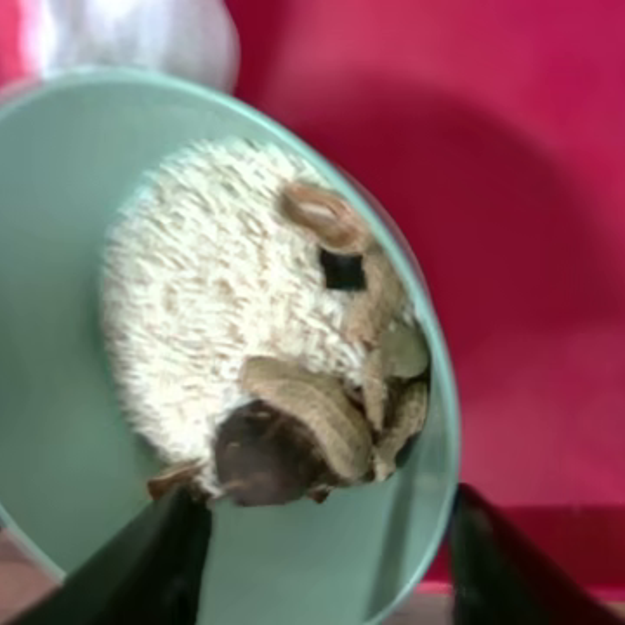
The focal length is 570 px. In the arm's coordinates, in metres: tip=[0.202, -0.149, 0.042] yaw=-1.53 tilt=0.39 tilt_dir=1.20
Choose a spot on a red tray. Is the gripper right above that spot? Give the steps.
Red tray: at (610, 150)
Going straight down, the gripper lands at: (371, 432)
Offset right in the picture ≈ 0.040 m
Offset up in the picture ≈ 0.059 m
Picture right, in the arm's axes = (cos(yaw), sin(yaw)) = (cos(-1.53), sin(-1.53)) = (0.041, -0.999)
Picture up, in the arm's axes = (-sin(yaw), cos(yaw)) = (0.999, 0.041)
Move = offset right × picture right + offset up × picture up = 0.040 × (0.041, -0.999) + 0.059 × (0.999, 0.041) = (0.061, -0.038) m
New position = tip + move = (0.202, -0.149) + (0.061, -0.038) = (0.263, -0.187) m
Distance to move = √(0.061² + (-0.038)²) = 0.072 m
Lined up (within 0.02 m)? 0.072 ≥ 0.02, so no
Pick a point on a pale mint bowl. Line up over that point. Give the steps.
Pale mint bowl: at (42, 158)
Going straight down, the gripper lands at: (371, 432)
Offset right in the picture ≈ -0.070 m
Offset up in the picture ≈ 0.056 m
Picture right, in the arm's axes = (cos(yaw), sin(yaw)) = (cos(-1.53), sin(-1.53)) = (0.041, -0.999)
Picture up, in the arm's axes = (-sin(yaw), cos(yaw)) = (0.999, 0.041)
Move = offset right × picture right + offset up × picture up = -0.070 × (0.041, -0.999) + 0.056 × (0.999, 0.041) = (0.053, 0.072) m
New position = tip + move = (0.202, -0.149) + (0.053, 0.072) = (0.255, -0.077) m
Distance to move = √(0.053² + 0.072²) = 0.089 m
Already lined up (within 0.02 m)? 0.089 ≥ 0.02, so no
